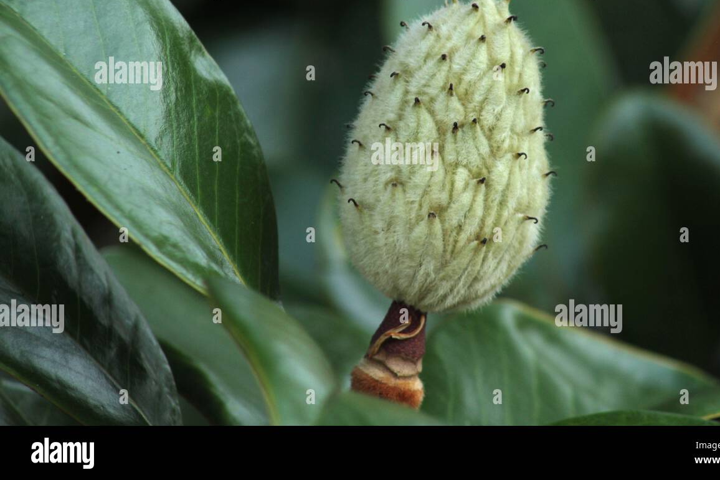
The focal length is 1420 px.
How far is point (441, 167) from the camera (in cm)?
32.7
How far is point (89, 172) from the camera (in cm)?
30.5
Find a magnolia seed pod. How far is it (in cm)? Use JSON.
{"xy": [445, 178], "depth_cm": 32.8}
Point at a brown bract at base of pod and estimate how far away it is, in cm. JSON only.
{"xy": [394, 358], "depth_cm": 34.0}
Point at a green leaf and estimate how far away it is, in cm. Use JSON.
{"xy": [539, 371], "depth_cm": 41.9}
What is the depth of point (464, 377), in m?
0.41
